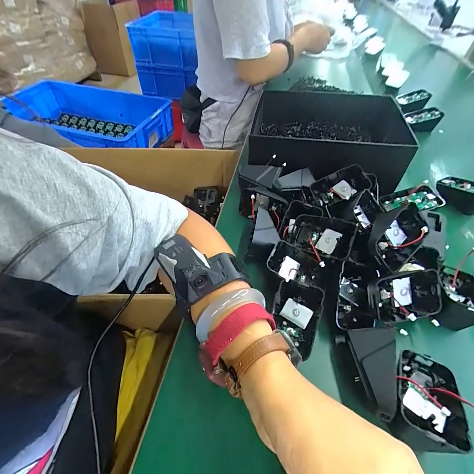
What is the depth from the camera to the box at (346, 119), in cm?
42.0
